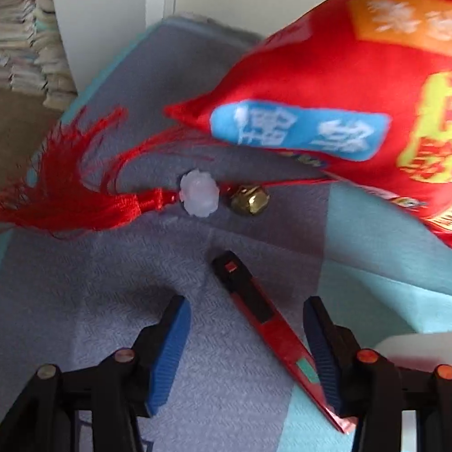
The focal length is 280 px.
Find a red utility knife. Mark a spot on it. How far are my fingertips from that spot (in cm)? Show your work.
Where the fingertips would meet: at (251, 305), depth ~ 13.1 cm
Red utility knife: at (273, 335), depth ~ 12.5 cm
Ahead = object depth - fingertip depth = 12.5 - 13.1 = -0.6 cm
Right of the fingertips ~ 1.0 cm
Down from the fingertips ~ 1.4 cm
Distance = sqrt(ahead**2 + right**2 + down**2) = sqrt((-0.6)**2 + 1.0**2 + 1.4**2) = 1.8 cm
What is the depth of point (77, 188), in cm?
12.1
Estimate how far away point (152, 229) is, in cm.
12.9
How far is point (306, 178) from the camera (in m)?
0.159
